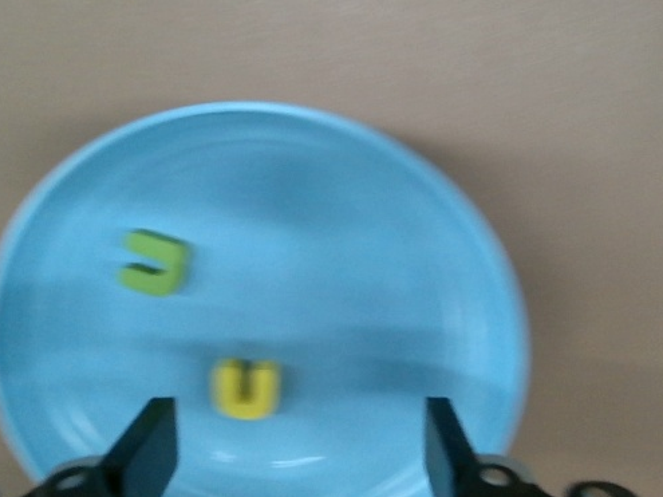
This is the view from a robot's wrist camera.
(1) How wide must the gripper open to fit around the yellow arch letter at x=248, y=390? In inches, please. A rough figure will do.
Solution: about 1 in
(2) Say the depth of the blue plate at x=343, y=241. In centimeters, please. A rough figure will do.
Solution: about 20 cm
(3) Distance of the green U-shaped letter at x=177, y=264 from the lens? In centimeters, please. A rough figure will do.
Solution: about 20 cm
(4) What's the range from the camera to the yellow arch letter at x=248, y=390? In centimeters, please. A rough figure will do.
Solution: about 21 cm
